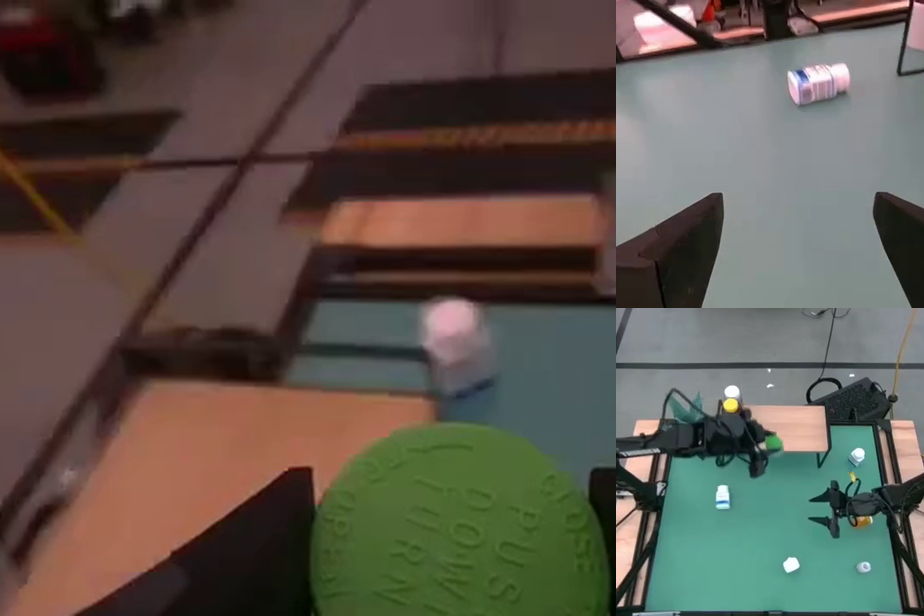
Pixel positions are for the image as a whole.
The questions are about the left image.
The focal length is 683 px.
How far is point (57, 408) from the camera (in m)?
2.027
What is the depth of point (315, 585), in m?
0.089
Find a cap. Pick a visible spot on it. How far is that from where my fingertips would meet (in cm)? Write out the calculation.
Where the fingertips would meet: at (457, 504), depth ≈ 11.0 cm
Cap: at (457, 579), depth ≈ 8.9 cm
Ahead = object depth - fingertip depth = 8.9 - 11.0 = -2.1 cm
Right of the fingertips ≈ -0.2 cm
Down from the fingertips ≈ 0.6 cm
Distance = √(ahead² + right² + down²) = √((-2.1)² + (-0.2)² + 0.6²) = 2.2 cm
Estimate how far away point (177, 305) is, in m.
2.237
